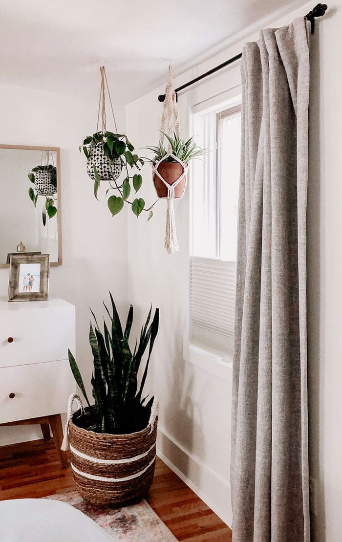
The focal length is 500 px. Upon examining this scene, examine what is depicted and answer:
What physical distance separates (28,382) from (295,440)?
157 centimetres

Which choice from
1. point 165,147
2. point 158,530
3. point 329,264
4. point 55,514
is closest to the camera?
point 55,514

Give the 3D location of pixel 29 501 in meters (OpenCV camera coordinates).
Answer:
(-0.36, 0.58, 1.26)

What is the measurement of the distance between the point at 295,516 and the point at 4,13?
2.23m

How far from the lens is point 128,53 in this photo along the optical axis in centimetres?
240

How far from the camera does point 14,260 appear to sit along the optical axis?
304cm

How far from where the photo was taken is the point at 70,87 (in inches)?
119

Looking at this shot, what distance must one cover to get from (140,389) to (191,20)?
6.00 feet

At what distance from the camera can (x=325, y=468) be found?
1794 mm

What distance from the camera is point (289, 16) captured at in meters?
1.94

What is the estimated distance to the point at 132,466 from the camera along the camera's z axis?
2482 millimetres

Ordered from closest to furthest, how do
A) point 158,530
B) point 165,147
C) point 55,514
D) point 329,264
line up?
point 55,514 < point 329,264 < point 158,530 < point 165,147

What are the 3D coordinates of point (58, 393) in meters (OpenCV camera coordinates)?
(-0.64, 0.70, 2.85)

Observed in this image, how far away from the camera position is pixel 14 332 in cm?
273

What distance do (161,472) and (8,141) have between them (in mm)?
2203

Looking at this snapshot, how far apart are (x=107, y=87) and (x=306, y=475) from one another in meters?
2.36

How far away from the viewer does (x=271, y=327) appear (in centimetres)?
186

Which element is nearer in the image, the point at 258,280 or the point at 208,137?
the point at 258,280

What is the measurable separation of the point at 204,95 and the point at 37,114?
1.22m

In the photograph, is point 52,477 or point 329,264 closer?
point 329,264

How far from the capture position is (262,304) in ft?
6.19

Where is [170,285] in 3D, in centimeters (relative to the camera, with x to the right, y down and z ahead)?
(0, 8, 295)

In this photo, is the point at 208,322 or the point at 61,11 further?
the point at 208,322
